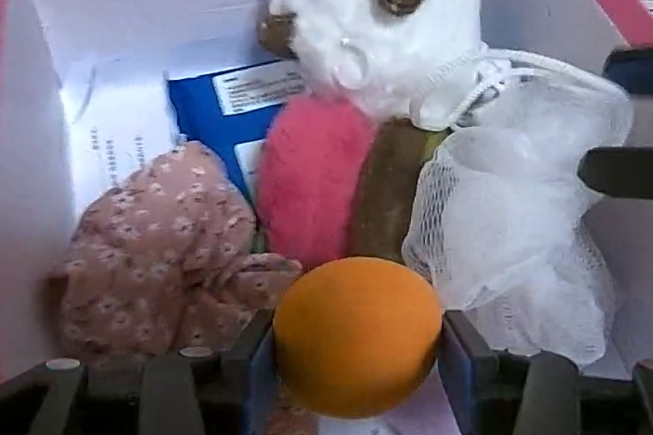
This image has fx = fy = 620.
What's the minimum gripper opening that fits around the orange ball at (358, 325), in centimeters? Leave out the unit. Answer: 3.7
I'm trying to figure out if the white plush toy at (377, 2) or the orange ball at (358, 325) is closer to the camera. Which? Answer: orange ball
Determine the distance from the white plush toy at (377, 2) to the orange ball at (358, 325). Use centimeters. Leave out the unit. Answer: 9.8
